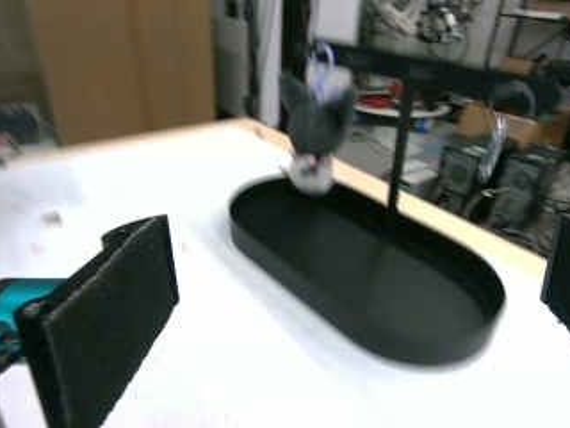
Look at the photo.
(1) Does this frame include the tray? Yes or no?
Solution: yes
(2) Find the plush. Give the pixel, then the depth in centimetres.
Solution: [316, 111], 40 centimetres
